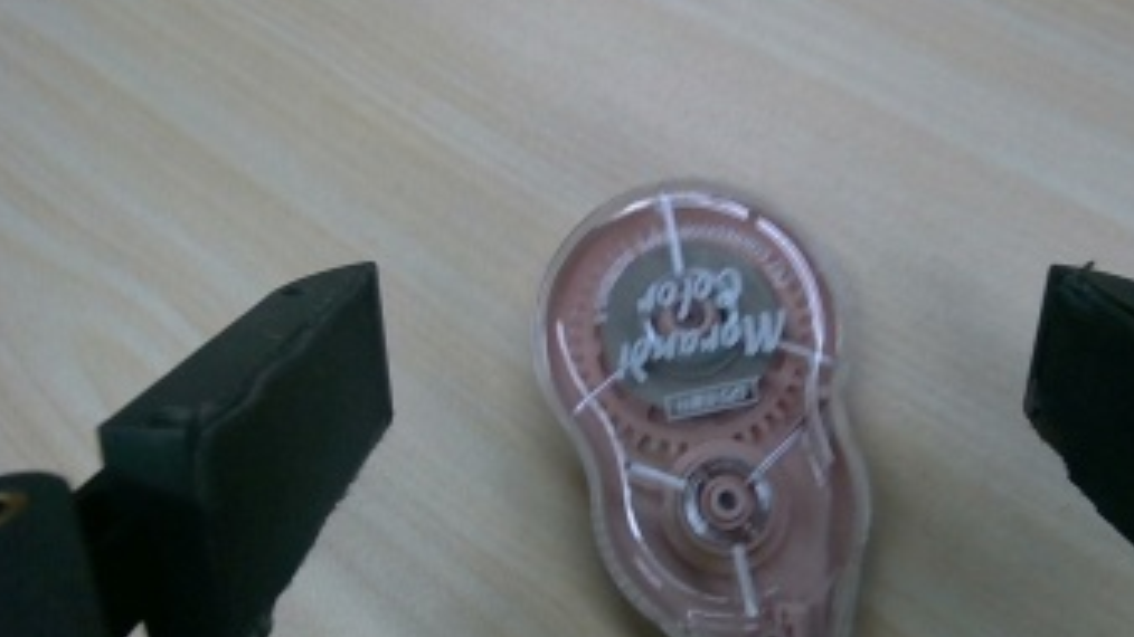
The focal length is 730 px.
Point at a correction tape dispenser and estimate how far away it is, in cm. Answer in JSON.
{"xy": [686, 316], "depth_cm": 12.0}
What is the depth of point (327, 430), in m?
0.08
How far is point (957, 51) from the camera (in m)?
0.15
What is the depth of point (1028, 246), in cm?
13.3
